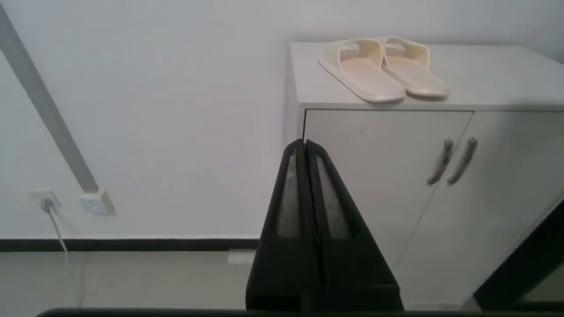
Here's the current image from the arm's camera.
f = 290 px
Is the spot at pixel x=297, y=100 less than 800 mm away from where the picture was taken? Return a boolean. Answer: true
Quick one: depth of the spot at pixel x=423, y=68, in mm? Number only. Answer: 372
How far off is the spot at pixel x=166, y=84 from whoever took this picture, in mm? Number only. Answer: 521
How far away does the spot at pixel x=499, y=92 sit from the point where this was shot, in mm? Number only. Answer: 355
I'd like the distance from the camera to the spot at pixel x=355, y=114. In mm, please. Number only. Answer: 320
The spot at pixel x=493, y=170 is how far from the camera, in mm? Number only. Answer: 391
